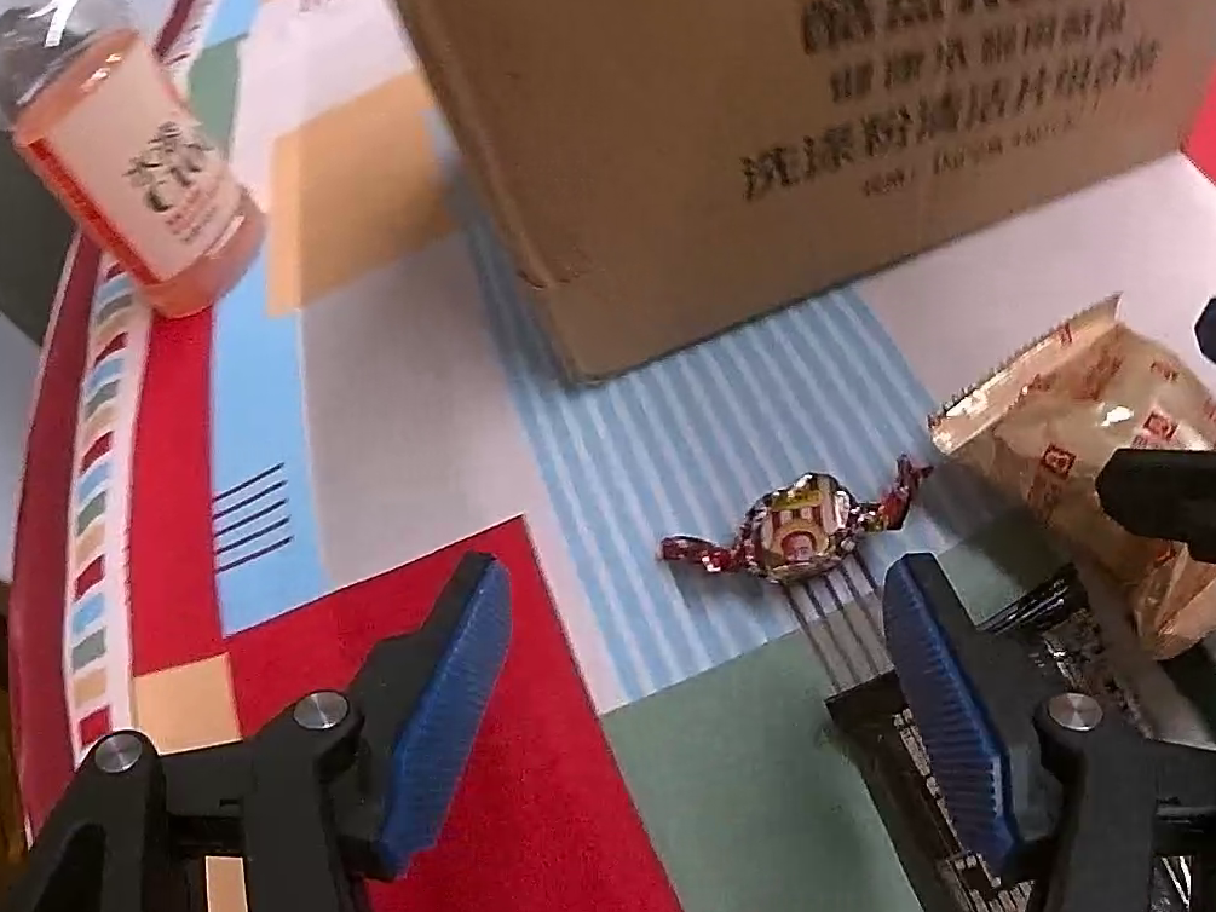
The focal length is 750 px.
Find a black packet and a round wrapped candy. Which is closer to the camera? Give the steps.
Black packet: pixel (932, 833), depth ≈ 12.1 cm
Round wrapped candy: pixel (804, 530), depth ≈ 15.4 cm
Depths: 12.1 < 15.4
Closer to the camera: black packet
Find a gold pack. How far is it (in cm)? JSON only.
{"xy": [1082, 439], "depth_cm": 14.1}
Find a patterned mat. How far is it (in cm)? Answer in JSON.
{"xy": [489, 766], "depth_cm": 15.0}
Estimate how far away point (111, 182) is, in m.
0.194
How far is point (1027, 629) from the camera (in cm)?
13.8
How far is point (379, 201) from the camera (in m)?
0.263
